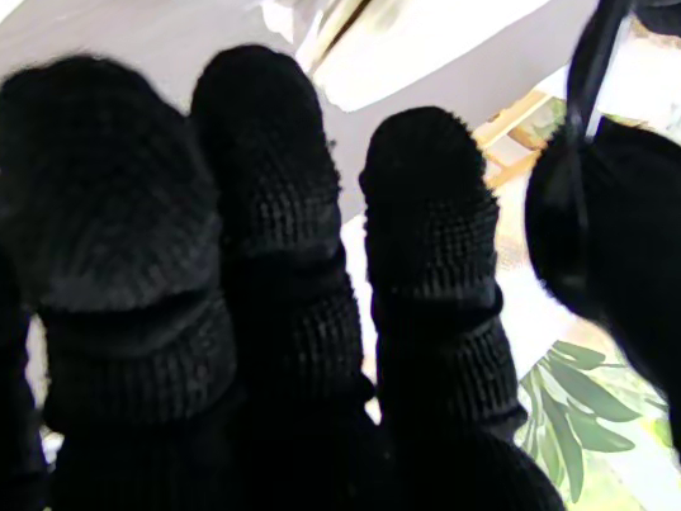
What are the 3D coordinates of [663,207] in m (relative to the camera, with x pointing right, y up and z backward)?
(0.034, 0.005, -0.078)

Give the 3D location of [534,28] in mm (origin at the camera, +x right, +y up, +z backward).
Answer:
(140, 166, -511)

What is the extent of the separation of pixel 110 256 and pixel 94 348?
13 millimetres

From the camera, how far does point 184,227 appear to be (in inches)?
2.49

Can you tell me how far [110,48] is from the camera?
0.190 metres

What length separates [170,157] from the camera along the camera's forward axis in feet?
0.206

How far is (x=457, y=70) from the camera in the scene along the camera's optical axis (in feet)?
1.477

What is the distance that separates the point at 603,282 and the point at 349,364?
34 mm

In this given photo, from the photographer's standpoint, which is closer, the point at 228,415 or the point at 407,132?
the point at 228,415

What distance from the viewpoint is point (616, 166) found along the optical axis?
8.4cm

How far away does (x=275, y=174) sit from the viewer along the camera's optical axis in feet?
0.278

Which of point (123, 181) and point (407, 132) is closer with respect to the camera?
point (123, 181)

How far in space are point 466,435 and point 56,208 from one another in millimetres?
76

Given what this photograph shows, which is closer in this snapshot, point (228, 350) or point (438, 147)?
point (228, 350)

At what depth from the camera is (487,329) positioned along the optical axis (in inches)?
4.45

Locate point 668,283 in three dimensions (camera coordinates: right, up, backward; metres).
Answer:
(0.033, -0.003, -0.074)

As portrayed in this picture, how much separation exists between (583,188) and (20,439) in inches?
3.10

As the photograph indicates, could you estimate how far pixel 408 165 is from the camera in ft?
0.347

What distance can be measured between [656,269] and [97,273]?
0.184 feet

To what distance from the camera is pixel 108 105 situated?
0.199 feet

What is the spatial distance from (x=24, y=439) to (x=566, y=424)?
700 mm
